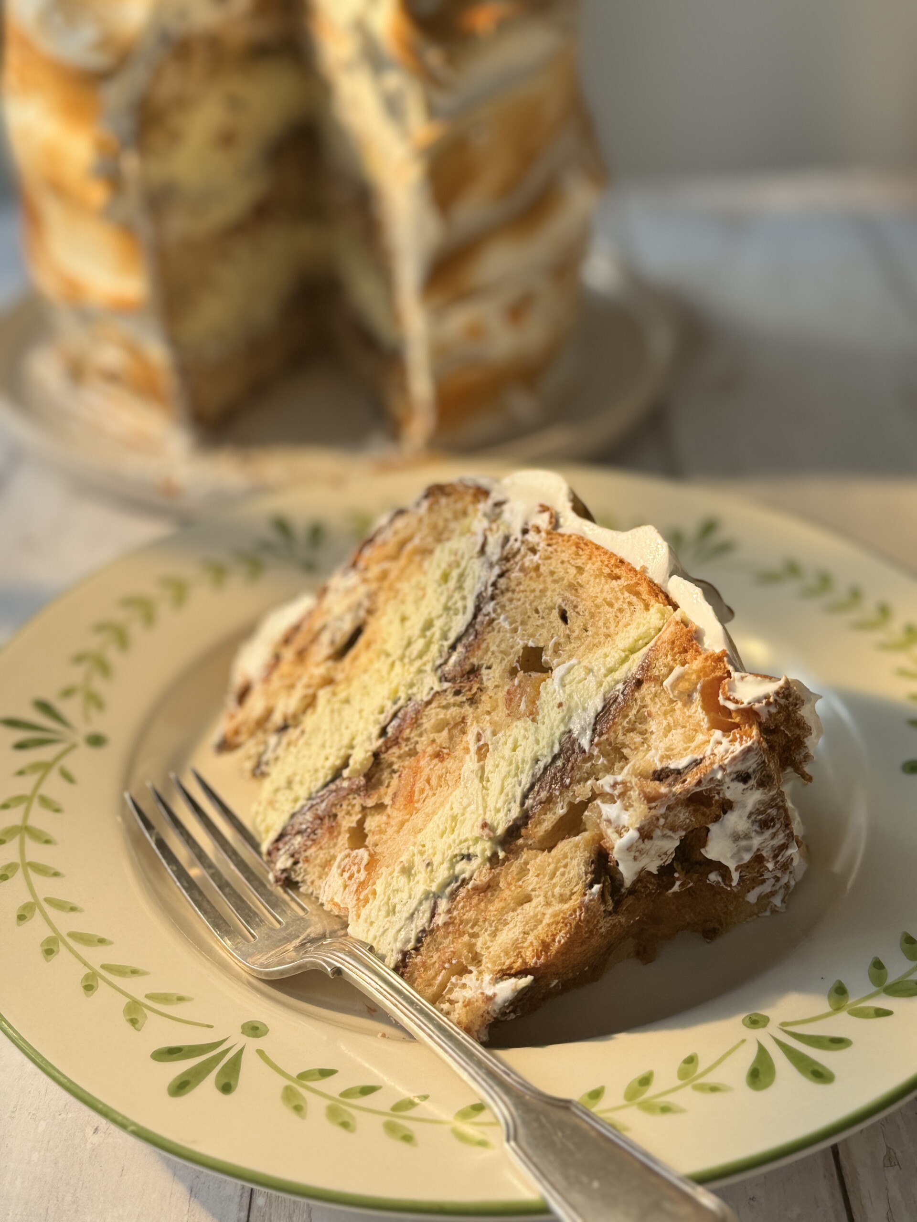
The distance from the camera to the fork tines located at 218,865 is 38.7 cm.
